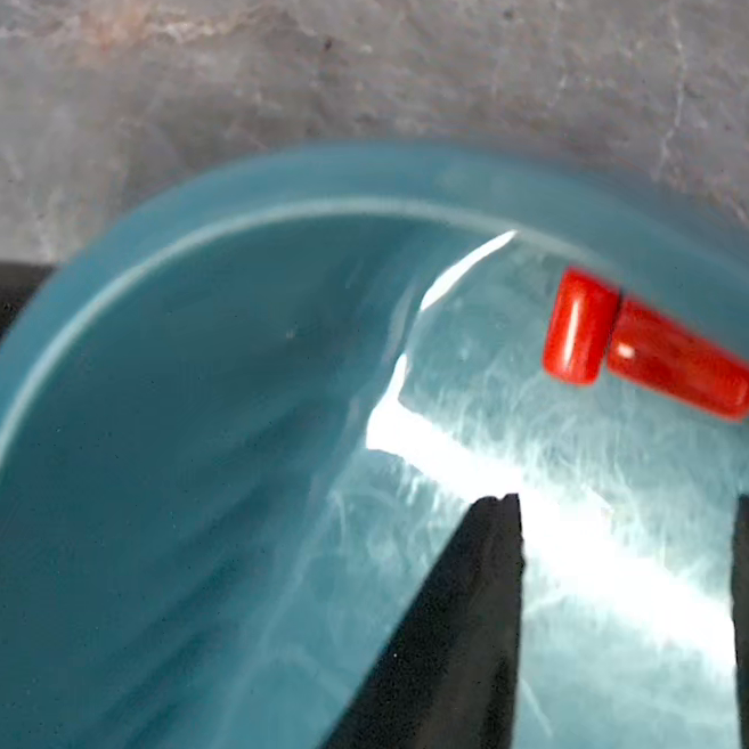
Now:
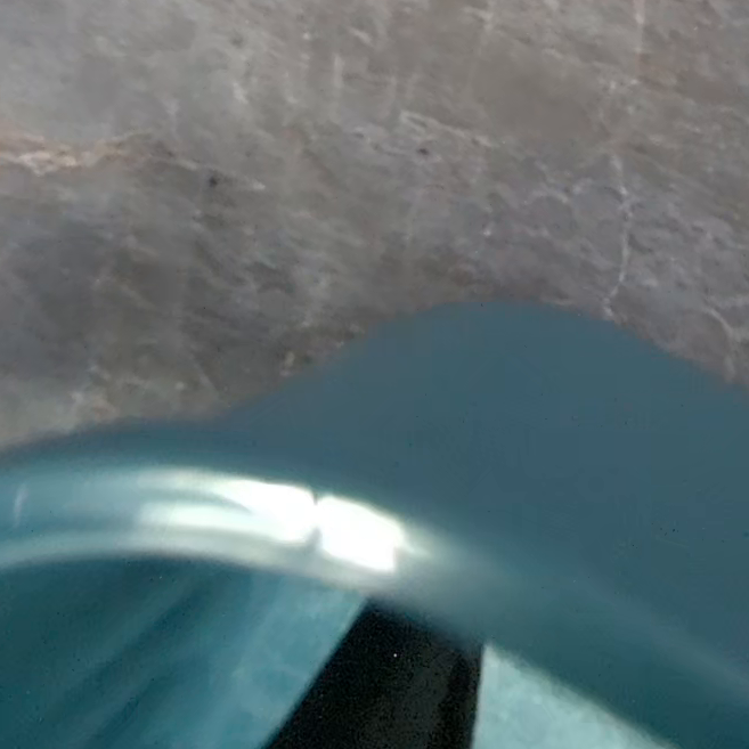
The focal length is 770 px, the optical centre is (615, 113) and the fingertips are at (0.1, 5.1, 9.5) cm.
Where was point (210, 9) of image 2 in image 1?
out of view
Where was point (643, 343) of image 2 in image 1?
[695, 177]
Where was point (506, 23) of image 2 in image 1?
out of view
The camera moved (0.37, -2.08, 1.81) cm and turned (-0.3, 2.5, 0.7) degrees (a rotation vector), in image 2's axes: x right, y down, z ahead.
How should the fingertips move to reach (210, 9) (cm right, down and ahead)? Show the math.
Match in image 1: out of view, so can't triangulate
Depth by eye ~ 11.3 cm
Right of the camera = (x - centre x) * depth / focal length = (210 - 615) * 11.3 / 770 = -5.9 cm
Down from the camera = (y - centre y) * depth / focal length = (9 - 113) * 11.3 / 770 = -1.5 cm
From the fingertips = (right, down, depth) - fingertips = (-5.9, -1.5, 11.3) - (0.1, 5.1, 9.5) = (-6.0, -6.6, 1.8) cm
Between the fingers? no
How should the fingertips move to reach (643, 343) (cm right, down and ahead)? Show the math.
Match in image 1: (695, 177)
Lens distortion: small
Without the rotation = (695, 177) rotated by (0.3, -2.5, -0.7) degrees = (662, 172)
Shift in y = 172 - 343 = -171 px
Pixels from centre = 172 - 113 = 59 px
Depth = (focal length * move down - pixels from centre * move ahead) / shift = (770 * (-2.08) - 59 * 1.81) / (-171) = (-1601.6 - 106.79) / (-171) = -1708.39 / (-171) = 10.0 cm
Right of the camera ~ 0.4 cm
Down from the camera ~ 2.8 cm
From the fingertips = (right, down, depth) - fingertips = (0.4, 2.8, 10.0) - (0.1, 5.1, 9.5) = (0.3, -2.3, 0.5) cm
Between the fingers? no
